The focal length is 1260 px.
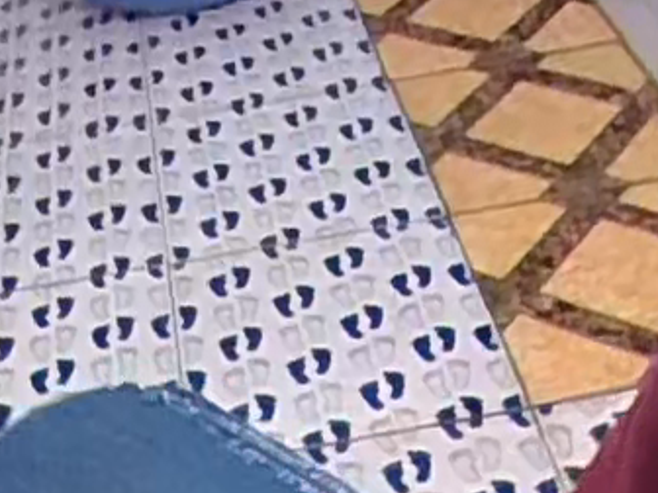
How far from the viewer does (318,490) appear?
1.500 feet

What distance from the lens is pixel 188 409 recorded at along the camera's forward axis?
465 millimetres

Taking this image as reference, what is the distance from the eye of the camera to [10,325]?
1.25 m

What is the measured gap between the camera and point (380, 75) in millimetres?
1561

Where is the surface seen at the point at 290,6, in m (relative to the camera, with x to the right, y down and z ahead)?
(-0.054, -0.336, 1.775)

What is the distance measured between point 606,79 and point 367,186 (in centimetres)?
34.9

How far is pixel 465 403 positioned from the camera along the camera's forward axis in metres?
1.10

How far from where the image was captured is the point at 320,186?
4.554 feet

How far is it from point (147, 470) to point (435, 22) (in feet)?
4.38

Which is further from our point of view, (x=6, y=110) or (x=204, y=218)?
(x=6, y=110)

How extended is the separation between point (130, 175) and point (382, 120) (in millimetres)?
301

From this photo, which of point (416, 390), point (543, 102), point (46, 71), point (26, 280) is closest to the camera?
point (416, 390)

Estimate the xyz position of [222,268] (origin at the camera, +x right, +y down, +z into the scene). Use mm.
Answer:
(-109, 23, 1278)

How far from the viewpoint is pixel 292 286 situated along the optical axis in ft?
4.11

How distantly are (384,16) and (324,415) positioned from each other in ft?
2.47

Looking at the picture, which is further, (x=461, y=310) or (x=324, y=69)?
(x=324, y=69)

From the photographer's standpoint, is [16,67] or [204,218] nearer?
[204,218]

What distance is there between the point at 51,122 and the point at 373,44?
1.376ft

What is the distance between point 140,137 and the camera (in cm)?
151.5

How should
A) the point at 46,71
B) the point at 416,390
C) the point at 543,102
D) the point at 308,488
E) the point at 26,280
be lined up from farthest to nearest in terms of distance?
the point at 46,71
the point at 543,102
the point at 26,280
the point at 416,390
the point at 308,488

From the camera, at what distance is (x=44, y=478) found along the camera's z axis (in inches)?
17.12

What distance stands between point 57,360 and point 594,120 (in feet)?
2.18

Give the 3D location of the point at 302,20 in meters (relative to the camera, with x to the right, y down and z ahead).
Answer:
(-0.036, -0.309, 1.728)
